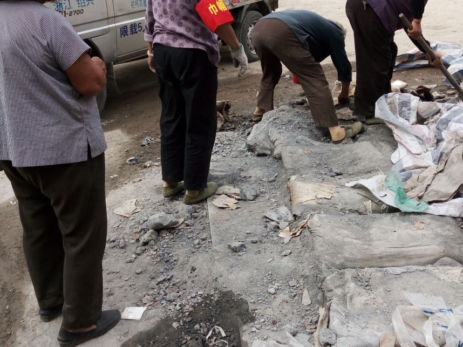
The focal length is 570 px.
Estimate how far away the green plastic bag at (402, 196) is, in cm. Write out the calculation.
Edge pixels: (387, 173), (422, 211)
Actual span ~ 31.5 cm
Span in pixels = sqrt((422 - 387)**2 + (211 - 173)**2) = 52 px
Depth = focal length * actual span / span in pixels = 570 * 31.5 / 52 = 345.3 cm
